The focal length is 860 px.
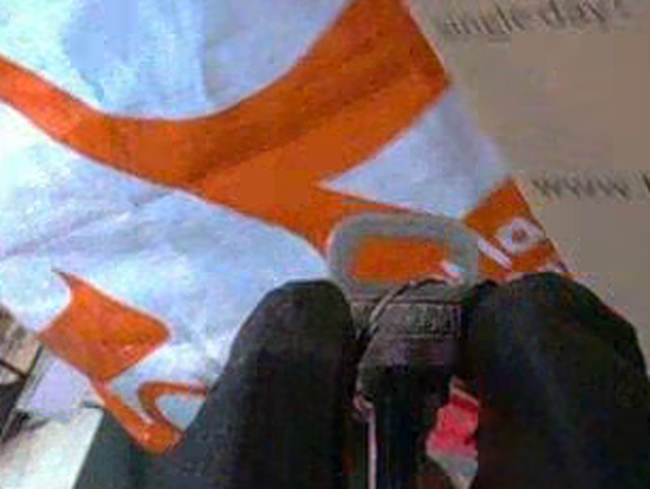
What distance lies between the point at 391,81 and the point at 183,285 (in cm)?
10.5

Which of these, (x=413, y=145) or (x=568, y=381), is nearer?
(x=568, y=381)

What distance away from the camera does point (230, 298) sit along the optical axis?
27.0 centimetres

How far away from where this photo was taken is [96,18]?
196mm

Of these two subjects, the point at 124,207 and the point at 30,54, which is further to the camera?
the point at 124,207

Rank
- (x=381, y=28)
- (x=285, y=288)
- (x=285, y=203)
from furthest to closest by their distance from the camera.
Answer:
1. (x=285, y=203)
2. (x=381, y=28)
3. (x=285, y=288)

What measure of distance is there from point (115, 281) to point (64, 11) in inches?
4.07

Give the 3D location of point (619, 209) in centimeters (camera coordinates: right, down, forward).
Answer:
(5.6, -0.7, 16.2)

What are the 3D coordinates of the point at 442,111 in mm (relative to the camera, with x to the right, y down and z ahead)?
(28, -32, 204)

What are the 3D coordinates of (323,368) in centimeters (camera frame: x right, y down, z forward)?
(0.0, 1.2, 8.3)

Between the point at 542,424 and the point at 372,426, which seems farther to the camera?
the point at 372,426

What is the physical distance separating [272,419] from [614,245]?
122mm

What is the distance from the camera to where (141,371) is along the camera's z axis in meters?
0.32

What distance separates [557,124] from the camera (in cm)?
15.0

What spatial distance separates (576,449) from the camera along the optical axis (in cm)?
7.0

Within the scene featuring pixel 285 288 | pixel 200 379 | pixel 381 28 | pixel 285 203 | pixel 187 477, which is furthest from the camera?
pixel 200 379

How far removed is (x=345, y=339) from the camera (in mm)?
90

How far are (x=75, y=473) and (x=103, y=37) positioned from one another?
285 mm

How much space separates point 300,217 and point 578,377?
0.536ft

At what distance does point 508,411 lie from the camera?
84mm

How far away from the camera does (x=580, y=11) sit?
0.399 feet

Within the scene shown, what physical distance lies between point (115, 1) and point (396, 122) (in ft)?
0.23

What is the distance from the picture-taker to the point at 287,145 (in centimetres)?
21.7
